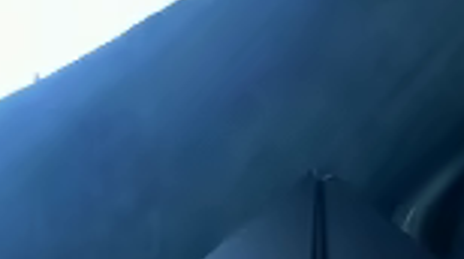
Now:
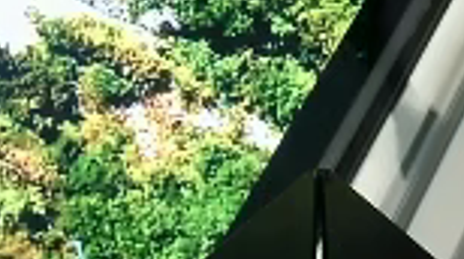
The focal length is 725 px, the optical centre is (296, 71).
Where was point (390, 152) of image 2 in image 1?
out of view
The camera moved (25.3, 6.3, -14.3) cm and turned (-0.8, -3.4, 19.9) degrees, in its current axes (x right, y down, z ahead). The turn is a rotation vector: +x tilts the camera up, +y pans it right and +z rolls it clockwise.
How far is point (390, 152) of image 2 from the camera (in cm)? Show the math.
Match in image 1: out of view, so can't triangulate
Depth by eye ≈ 51.9 cm
